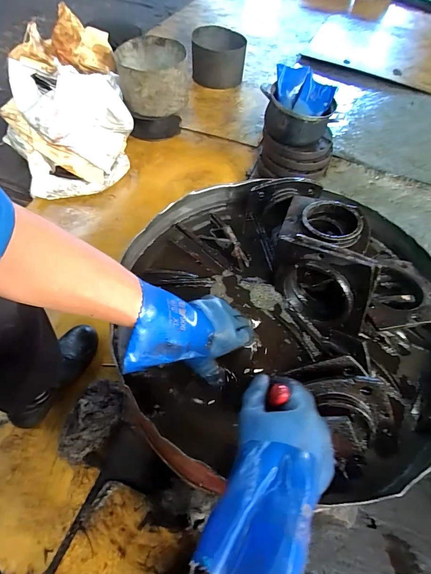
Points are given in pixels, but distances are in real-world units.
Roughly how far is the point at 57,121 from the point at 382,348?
1.248 metres

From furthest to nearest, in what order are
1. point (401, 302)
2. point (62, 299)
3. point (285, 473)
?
point (401, 302), point (62, 299), point (285, 473)

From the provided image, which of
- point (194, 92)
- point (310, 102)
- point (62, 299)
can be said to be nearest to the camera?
point (62, 299)

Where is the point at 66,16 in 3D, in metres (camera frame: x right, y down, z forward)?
(-0.560, -1.017, 1.278)

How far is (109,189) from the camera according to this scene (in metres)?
1.340

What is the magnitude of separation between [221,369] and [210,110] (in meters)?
1.628

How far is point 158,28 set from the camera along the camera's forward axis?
2261mm

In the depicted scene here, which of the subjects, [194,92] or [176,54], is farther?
[194,92]

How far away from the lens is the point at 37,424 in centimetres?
82.2

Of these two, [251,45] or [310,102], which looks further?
[251,45]

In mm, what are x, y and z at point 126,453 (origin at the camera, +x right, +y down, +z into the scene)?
(-204, 382, 783)

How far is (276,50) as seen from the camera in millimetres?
2107

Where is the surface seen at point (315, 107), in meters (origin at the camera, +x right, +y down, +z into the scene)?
(0.348, -0.626, 1.189)

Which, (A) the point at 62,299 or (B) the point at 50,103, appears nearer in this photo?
(A) the point at 62,299

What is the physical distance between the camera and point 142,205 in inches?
53.17

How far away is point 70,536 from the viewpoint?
2.312 feet

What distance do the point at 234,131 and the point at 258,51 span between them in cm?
90.9

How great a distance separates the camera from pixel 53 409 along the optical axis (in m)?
0.851

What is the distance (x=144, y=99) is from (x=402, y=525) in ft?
5.093

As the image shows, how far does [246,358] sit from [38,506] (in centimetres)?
58.8

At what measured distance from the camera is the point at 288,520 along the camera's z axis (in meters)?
0.250

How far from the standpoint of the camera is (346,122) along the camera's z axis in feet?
5.087

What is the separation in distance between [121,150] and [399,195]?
1.113 m
